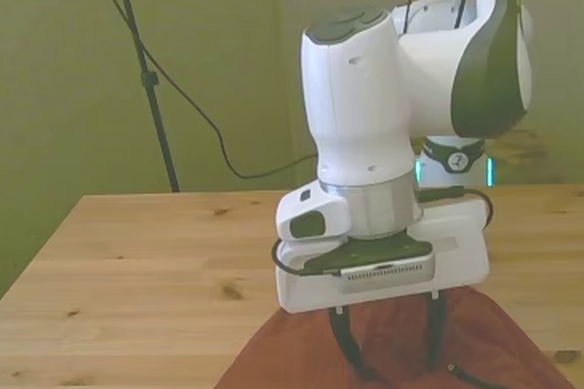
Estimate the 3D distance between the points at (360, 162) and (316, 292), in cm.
14.2
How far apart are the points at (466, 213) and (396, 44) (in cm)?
16.3
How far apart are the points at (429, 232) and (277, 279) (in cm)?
14.6
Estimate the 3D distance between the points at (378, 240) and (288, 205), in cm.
8.8
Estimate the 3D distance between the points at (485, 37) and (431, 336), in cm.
28.7
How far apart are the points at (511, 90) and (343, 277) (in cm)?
22.3
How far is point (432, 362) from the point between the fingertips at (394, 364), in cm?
4.1
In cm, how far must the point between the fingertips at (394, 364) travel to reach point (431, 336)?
5.4
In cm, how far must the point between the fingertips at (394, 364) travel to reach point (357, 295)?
10.4
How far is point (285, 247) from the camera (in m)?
0.555
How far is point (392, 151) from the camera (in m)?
0.515
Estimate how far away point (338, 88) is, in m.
0.483
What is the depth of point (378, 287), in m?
0.586
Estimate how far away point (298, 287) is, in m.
0.581
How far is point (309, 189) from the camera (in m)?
0.578
